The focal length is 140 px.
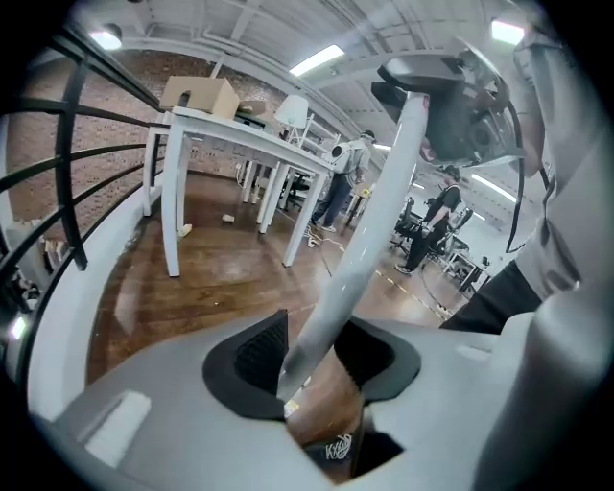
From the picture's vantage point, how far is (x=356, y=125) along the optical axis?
362.0 centimetres

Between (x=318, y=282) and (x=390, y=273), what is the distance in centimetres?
126.4

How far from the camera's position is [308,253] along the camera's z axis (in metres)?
1.39

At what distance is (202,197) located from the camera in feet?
5.34

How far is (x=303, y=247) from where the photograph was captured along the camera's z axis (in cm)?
146.6

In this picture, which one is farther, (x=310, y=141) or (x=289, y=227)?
(x=310, y=141)

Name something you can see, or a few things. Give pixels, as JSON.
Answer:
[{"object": "white pole", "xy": [370, 220]}]

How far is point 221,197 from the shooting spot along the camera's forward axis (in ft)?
6.13

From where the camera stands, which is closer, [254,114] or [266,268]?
[254,114]

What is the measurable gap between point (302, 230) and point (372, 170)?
5150 millimetres

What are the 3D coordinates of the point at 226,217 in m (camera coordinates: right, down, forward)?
(-0.795, -0.243, 1.313)

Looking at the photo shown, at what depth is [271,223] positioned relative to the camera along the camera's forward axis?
169.5cm

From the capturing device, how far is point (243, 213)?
5.442 ft

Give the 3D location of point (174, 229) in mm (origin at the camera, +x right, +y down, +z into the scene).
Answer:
(-596, -54, 512)

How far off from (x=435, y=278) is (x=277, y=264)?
3.25 metres

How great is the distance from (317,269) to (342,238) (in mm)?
1201

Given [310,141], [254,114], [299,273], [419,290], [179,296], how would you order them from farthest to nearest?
[310,141] → [419,290] → [299,273] → [254,114] → [179,296]

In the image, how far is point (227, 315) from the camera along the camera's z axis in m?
0.58
